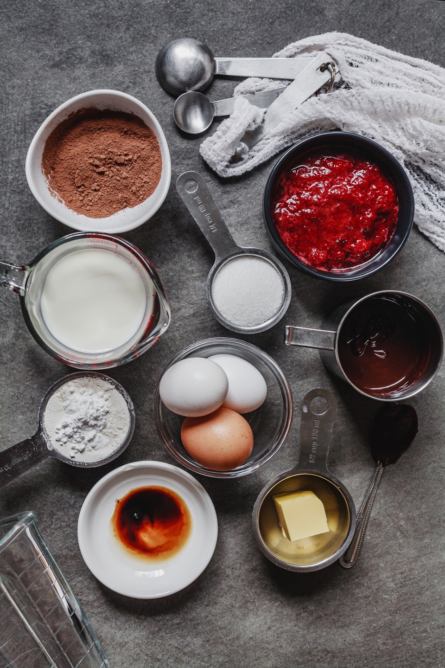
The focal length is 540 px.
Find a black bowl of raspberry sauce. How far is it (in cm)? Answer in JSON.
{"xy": [339, 206], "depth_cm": 42.0}
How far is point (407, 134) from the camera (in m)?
0.45
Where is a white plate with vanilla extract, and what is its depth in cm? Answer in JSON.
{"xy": [147, 529], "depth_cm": 44.8}
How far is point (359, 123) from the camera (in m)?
0.44
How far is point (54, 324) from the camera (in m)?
0.40
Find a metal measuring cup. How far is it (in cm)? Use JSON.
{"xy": [314, 483], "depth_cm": 43.6}
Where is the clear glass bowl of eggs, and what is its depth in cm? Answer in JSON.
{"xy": [223, 408], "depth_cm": 41.3}
